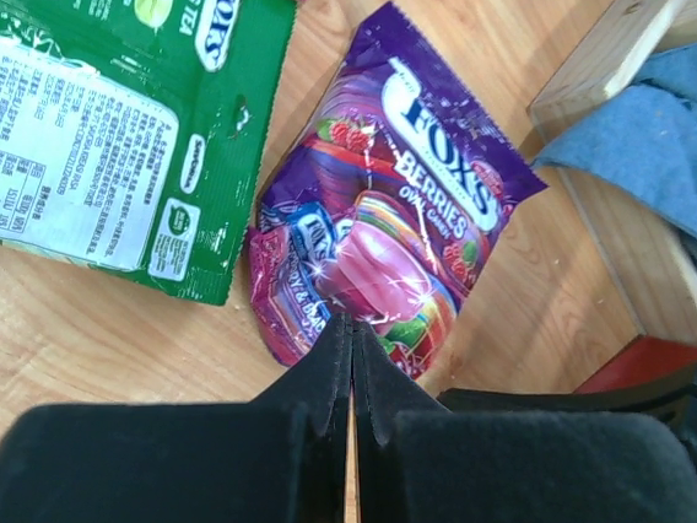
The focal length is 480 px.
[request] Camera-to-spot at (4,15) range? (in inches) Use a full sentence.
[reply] Measured from the camera, the spot at (4,15) is 5 inches away.
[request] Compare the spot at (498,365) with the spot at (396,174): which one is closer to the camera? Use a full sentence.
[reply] Comparing the spot at (498,365) with the spot at (396,174), the nearer to the camera is the spot at (396,174).
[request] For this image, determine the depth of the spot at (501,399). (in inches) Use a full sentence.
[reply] The range from the camera to the spot at (501,399) is 9 inches.
